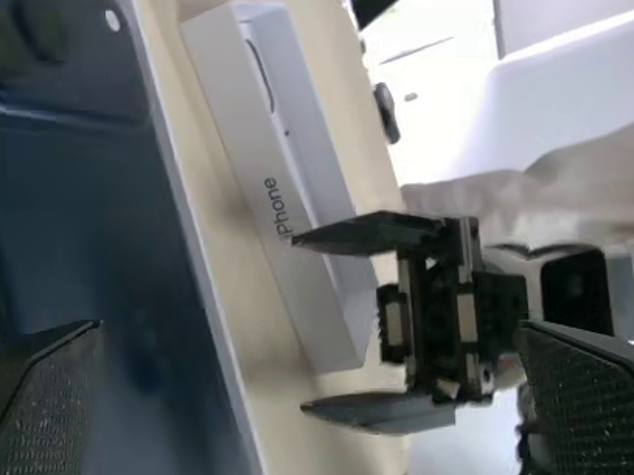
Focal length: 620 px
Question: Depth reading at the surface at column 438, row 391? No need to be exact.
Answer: about 248 millimeters

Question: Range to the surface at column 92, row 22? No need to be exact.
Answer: about 182 millimeters

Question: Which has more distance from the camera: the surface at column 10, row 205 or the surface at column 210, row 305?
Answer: the surface at column 210, row 305

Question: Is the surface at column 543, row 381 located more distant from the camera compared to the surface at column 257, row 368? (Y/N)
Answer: N

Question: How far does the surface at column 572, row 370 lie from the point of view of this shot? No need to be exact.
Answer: about 88 millimeters

